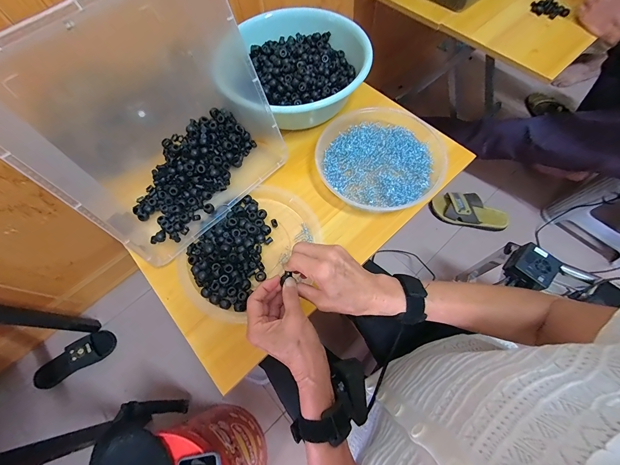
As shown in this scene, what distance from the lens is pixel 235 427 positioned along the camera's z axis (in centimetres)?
65.7

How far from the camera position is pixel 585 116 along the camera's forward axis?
748 mm

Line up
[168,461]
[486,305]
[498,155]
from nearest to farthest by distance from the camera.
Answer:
[486,305], [168,461], [498,155]

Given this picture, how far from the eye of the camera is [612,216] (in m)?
0.975

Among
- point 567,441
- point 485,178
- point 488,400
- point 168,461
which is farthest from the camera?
point 485,178

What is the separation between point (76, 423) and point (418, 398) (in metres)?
1.019

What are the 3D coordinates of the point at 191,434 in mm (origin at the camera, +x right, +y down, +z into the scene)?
(-222, 380, 515)

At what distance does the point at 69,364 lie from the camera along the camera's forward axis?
843 mm

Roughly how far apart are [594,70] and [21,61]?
1.755 m

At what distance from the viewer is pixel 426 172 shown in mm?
504

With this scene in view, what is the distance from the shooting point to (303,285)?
1.121ft

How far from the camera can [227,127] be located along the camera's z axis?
20.39 inches

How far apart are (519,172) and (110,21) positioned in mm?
1175

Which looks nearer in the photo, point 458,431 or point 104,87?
point 458,431

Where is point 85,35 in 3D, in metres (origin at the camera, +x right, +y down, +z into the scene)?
(-0.304, -0.268, 0.372)

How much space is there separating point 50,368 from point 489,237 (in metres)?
1.517

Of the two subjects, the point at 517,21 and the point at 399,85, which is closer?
the point at 517,21

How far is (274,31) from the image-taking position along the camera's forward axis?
0.607 m

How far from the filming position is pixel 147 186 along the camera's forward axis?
0.508m

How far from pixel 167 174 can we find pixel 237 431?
600mm

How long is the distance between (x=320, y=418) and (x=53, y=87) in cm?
53.8

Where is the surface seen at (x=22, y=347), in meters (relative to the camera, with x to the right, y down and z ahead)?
(-0.915, 0.366, 0.874)
